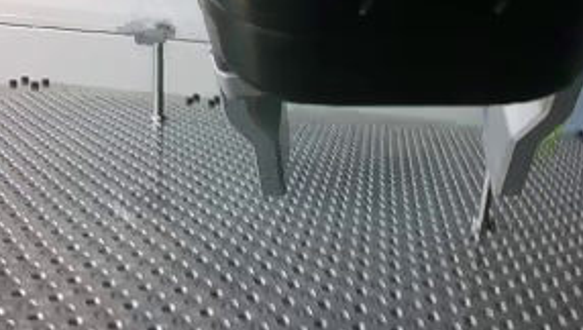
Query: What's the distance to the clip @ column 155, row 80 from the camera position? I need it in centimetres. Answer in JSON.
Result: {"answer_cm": 71.9}
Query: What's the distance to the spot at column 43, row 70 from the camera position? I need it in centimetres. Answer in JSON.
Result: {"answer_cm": 140.3}
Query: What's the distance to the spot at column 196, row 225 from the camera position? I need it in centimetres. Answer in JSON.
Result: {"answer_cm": 44.1}
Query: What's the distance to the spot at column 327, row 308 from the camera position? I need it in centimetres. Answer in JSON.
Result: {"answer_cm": 33.7}
